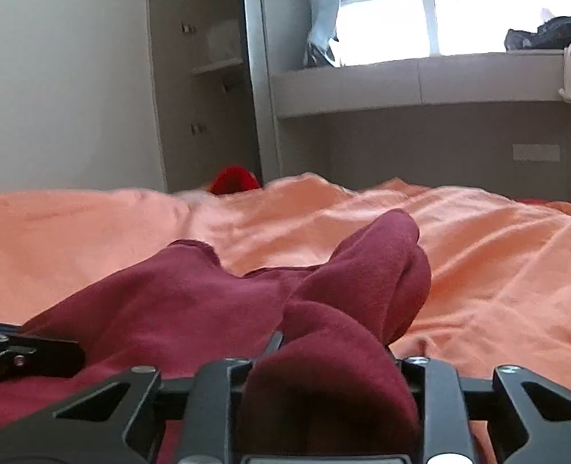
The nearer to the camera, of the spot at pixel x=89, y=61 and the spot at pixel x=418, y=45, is the spot at pixel x=89, y=61.
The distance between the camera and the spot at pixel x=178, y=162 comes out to 2.12 meters.
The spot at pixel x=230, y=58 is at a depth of 2.13 meters.
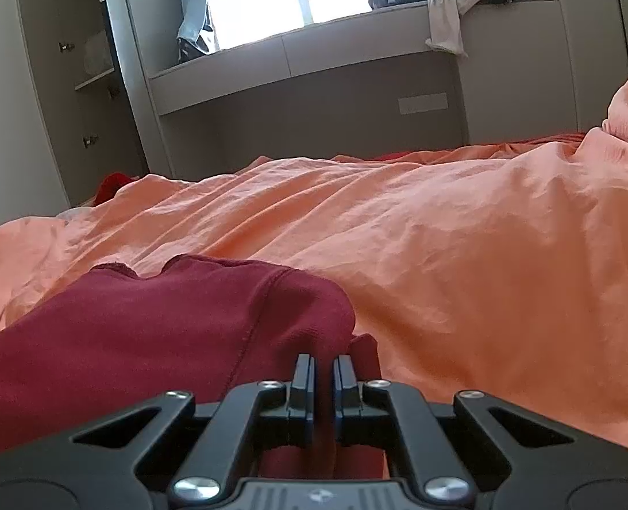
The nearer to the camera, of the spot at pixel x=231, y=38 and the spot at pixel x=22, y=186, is the spot at pixel x=22, y=186.
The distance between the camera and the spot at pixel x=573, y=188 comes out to 0.26 meters.
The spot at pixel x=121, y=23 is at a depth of 1.56 meters.
